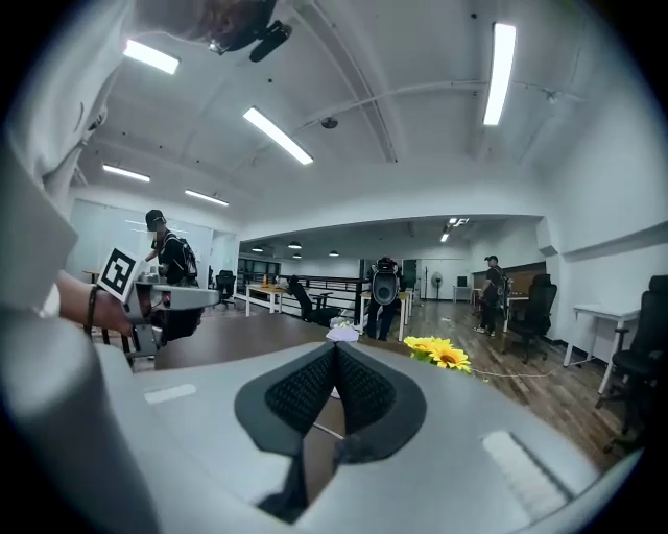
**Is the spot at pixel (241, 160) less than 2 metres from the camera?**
No

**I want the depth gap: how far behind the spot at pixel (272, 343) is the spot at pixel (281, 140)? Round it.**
About 1.1 metres

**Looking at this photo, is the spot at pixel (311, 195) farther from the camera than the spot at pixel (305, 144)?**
Yes

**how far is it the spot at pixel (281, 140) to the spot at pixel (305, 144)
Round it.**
About 1.0 metres

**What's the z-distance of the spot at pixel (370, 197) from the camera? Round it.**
About 3.0 metres

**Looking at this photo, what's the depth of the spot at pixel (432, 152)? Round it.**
About 2.3 metres

